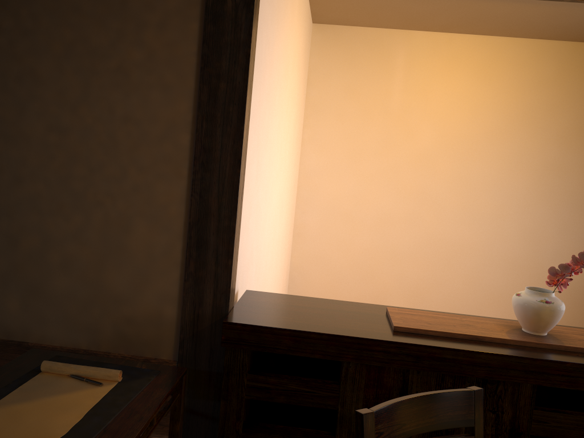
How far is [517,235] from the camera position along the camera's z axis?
5.27 metres

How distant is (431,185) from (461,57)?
4.41ft

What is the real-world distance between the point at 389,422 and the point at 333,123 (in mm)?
4284

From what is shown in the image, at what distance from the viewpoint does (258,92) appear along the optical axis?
233 centimetres

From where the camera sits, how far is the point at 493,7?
4.32 metres

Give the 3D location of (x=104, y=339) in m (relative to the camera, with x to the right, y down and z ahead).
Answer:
(-0.74, 0.53, 1.99)

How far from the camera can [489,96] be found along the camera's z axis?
5201 mm

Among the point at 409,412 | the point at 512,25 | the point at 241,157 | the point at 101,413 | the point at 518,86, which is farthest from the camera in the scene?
the point at 518,86

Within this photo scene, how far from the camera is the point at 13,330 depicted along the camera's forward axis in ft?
6.63

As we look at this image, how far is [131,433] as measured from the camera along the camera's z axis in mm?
1397

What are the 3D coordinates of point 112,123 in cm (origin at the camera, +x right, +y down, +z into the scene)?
(-69, -31, 193)

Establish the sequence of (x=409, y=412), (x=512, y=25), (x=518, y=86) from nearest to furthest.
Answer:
(x=409, y=412), (x=512, y=25), (x=518, y=86)

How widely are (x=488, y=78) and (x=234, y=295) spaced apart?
4229 mm

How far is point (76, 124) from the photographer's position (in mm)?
1944

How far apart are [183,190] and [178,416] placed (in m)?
0.83

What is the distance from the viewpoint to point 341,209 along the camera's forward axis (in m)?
5.40

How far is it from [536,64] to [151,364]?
16.0 ft

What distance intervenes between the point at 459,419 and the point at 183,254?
1107 millimetres

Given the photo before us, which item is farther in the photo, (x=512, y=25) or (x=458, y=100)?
(x=458, y=100)

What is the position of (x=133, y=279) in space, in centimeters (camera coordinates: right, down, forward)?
(-62, 29, 197)

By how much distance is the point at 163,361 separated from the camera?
6.45ft

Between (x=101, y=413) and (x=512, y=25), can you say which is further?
(x=512, y=25)

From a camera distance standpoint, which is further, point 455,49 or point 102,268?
point 455,49
